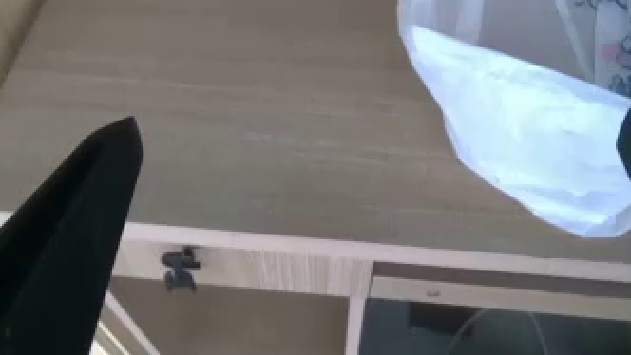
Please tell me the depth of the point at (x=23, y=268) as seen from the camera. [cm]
9.5 centimeters
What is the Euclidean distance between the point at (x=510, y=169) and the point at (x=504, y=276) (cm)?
13.7 centimeters
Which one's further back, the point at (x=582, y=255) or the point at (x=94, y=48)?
the point at (x=94, y=48)
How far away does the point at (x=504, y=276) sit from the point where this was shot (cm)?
52.2 centimeters
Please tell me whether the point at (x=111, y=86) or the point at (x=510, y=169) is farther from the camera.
the point at (x=111, y=86)
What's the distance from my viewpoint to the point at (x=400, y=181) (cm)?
47.3 centimeters
